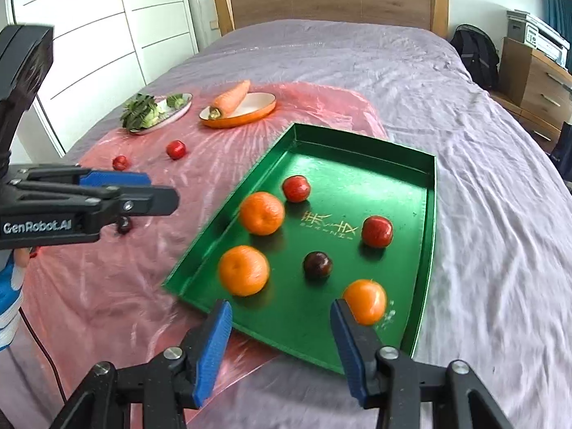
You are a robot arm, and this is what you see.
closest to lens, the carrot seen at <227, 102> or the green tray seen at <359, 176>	green tray
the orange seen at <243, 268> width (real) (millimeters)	45
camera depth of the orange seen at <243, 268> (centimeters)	21.2
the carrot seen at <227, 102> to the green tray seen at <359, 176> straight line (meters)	0.328
